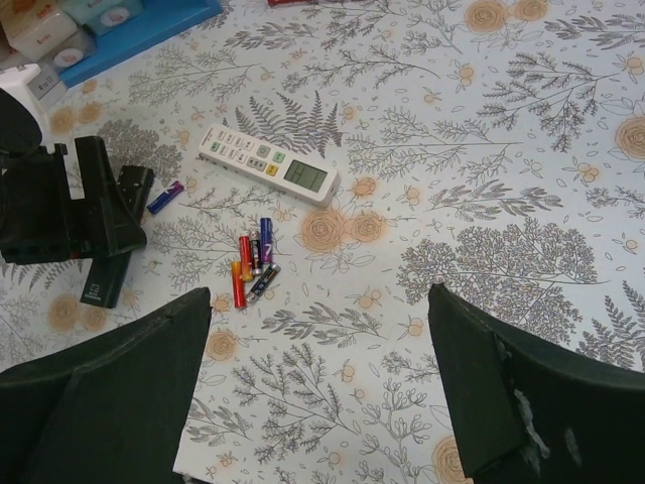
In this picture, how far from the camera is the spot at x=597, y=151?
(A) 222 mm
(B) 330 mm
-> B
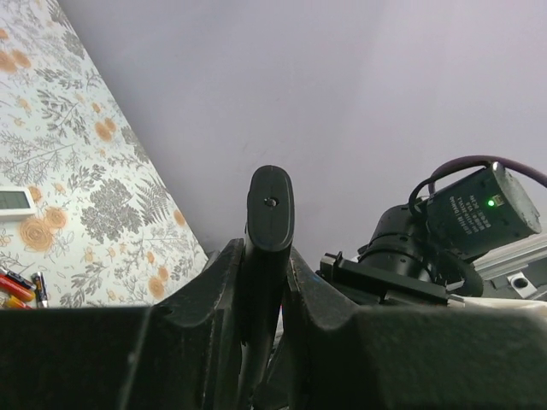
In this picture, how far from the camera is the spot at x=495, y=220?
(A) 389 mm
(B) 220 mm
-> B
